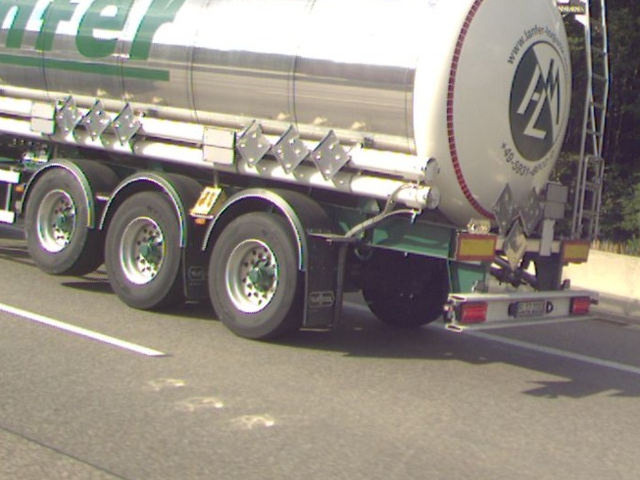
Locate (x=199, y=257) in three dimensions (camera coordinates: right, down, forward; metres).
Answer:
(-1.05, 0.14, 9.09)

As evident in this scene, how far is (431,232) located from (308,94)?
5.07 feet

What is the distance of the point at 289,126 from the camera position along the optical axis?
8.56 metres

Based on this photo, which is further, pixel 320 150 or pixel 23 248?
pixel 23 248

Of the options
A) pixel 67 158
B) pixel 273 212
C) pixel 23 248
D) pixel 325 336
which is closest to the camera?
pixel 325 336

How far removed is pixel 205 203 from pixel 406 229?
2.17 metres

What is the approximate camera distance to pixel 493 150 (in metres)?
7.32

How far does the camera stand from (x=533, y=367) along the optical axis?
8419 millimetres

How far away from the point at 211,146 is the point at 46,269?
3139mm

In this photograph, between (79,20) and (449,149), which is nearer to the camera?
(449,149)

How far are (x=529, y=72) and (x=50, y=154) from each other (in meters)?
7.54

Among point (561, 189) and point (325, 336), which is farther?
point (325, 336)

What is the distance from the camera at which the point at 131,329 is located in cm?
829

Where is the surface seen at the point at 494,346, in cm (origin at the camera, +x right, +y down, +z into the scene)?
(173, 101, 951)

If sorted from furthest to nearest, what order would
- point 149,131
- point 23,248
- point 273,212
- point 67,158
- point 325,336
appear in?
point 23,248
point 67,158
point 149,131
point 273,212
point 325,336

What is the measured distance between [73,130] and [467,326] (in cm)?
440

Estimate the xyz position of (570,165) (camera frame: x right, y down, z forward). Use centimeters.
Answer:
(194, -56, 731)

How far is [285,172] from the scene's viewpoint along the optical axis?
27.4 feet

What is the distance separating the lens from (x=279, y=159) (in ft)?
27.5

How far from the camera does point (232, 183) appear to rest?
9.53m

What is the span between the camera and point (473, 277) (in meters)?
9.10

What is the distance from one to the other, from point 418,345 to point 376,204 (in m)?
1.46

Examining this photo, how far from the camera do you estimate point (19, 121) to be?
429 inches
